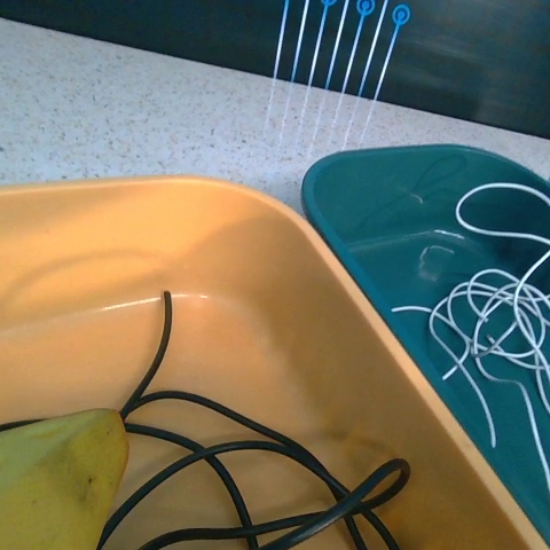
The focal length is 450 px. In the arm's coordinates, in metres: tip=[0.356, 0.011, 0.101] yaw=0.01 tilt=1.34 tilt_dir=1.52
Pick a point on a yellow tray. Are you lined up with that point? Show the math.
Yellow tray: pixel (260, 288)
Where the gripper would land if it went straight down: (292, 535)
Error right in the image ≈ -0.024 m
Error up in the image ≈ 0.107 m
Image right, in the arm's axes = (cos(yaw), sin(yaw)) = (cos(0.01), sin(0.01)) = (1.000, 0.010)
Image up, in the arm's axes = (-sin(yaw), cos(yaw)) = (-0.010, 1.000)
Move = error right · image right + error up · image up = -0.024 · (1.000, 0.010) + 0.107 · (-0.010, 1.000) = (-0.025, 0.107) m
Goal = tip + move = (0.356, 0.011) + (-0.025, 0.107) = (0.331, 0.118) m
Length of the move = √((-0.025)² + 0.107²) = 0.110 m
Lined up (within 0.02 m)? 0.110 ≥ 0.02, so no
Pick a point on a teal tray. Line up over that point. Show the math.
Teal tray: pixel (374, 219)
Where the gripper would land if it went straight down: (292, 535)
Error right in the image ≈ 0.035 m
Error up in the image ≈ 0.184 m
Image right, in the arm's axes = (cos(yaw), sin(yaw)) = (cos(0.01), sin(0.01)) = (1.000, 0.010)
Image up, in the arm's axes = (-sin(yaw), cos(yaw)) = (-0.010, 1.000)
Move = error right · image right + error up · image up = 0.035 · (1.000, 0.010) + 0.184 · (-0.010, 1.000) = (0.033, 0.184) m
Goal = tip + move = (0.356, 0.011) + (0.033, 0.184) = (0.389, 0.195) m
Length of the move = √(0.033² + 0.184²) = 0.187 m
Already lined up (within 0.02 m)? 0.187 ≥ 0.02, so no
